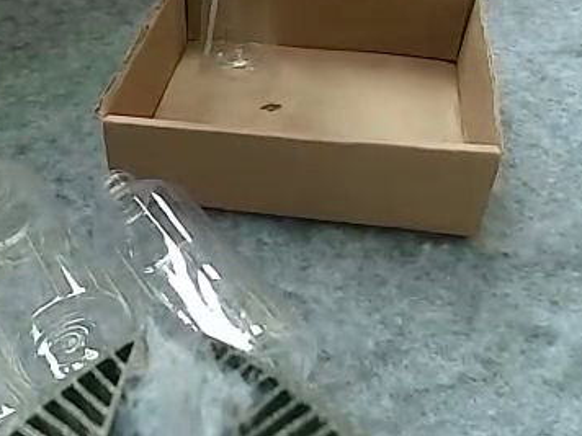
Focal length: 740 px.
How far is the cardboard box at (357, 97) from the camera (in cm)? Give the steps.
Real span ≈ 15.8 cm
Edge pixels: (120, 71), (497, 113)
Span in the image = √((497 - 120)² + (113 - 71)²) = 379 px
Depth = focal length × real span / span in the image = 740 × 15.8 / 379 = 30.8 cm
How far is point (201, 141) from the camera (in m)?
0.285
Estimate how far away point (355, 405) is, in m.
0.238
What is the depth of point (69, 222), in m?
0.308
